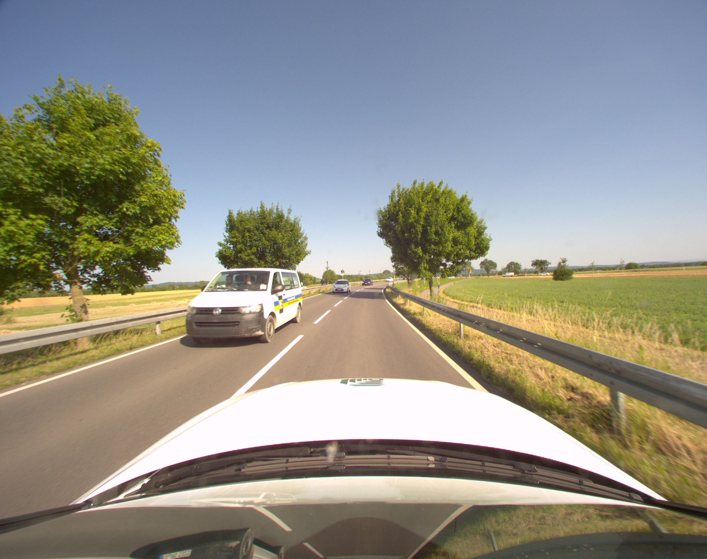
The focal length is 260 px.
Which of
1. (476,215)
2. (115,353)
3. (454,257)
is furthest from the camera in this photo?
(454,257)

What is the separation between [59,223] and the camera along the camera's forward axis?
274 inches

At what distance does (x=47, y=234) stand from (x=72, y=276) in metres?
1.93

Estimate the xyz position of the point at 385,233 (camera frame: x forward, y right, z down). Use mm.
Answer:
(21984, 2277, -3650)

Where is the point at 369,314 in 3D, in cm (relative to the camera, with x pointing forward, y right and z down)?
(1139, 48, 157)

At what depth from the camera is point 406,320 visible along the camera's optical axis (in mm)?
9684

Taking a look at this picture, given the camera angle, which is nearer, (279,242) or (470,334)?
(470,334)

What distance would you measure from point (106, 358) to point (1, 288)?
13.0 feet

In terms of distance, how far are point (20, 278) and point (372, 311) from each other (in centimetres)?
1101

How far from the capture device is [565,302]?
20315mm

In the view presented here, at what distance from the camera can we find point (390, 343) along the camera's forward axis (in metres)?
6.29

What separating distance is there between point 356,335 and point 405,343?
4.71 ft

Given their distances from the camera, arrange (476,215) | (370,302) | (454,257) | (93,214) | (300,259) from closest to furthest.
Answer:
(93,214)
(370,302)
(476,215)
(454,257)
(300,259)

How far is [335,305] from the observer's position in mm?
15866

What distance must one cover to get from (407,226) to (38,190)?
1752 centimetres

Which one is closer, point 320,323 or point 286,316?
point 286,316

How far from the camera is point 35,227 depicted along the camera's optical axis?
20.6 feet

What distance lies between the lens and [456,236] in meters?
18.5

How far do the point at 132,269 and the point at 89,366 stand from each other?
504 centimetres

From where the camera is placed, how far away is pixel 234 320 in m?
6.88

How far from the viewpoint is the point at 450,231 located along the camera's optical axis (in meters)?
17.9

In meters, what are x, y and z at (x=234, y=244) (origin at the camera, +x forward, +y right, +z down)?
(21.30, -9.93, -2.63)
